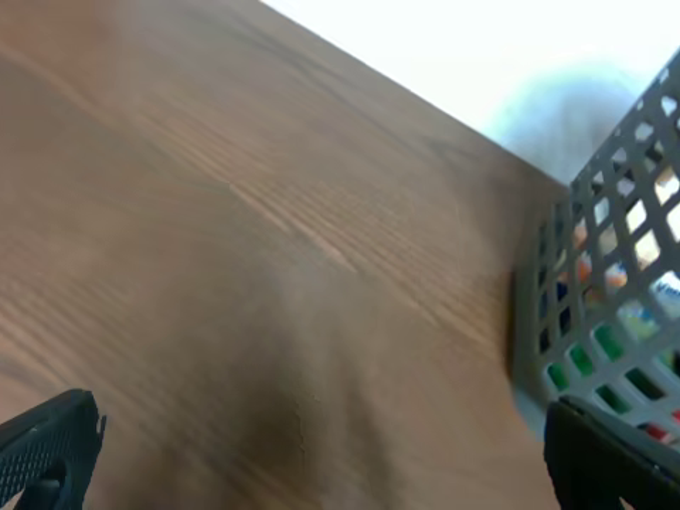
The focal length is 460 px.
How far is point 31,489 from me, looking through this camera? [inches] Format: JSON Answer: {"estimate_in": 3.1}
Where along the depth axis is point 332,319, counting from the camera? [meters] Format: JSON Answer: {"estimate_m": 0.320}
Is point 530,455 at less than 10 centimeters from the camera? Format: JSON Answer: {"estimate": false}
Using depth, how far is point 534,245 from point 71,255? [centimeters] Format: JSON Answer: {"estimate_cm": 37.2}
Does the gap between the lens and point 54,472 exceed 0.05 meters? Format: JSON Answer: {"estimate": true}
